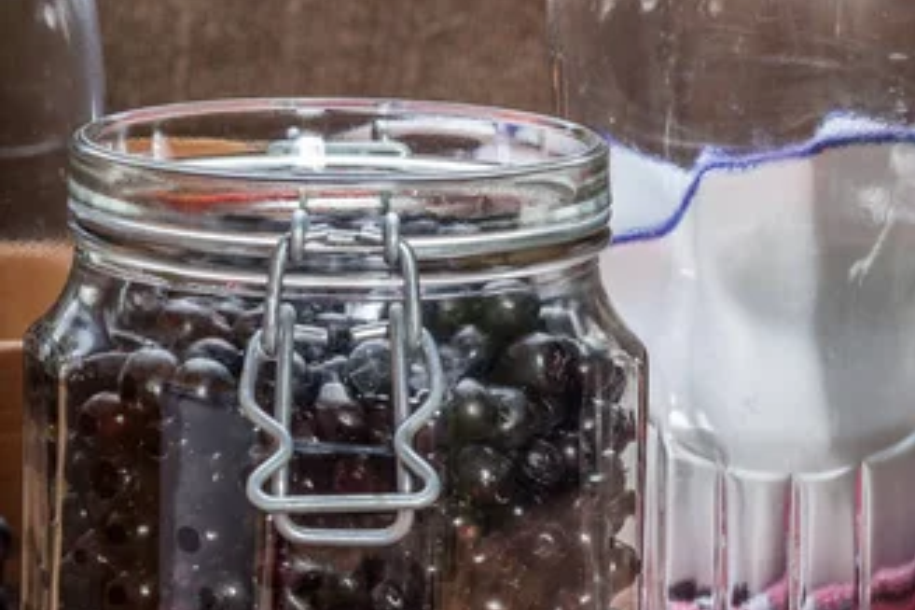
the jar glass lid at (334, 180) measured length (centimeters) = 9.4
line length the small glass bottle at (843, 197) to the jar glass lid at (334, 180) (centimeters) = 11.6
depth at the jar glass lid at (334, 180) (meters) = 0.690
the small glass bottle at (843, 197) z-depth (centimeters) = 75.9
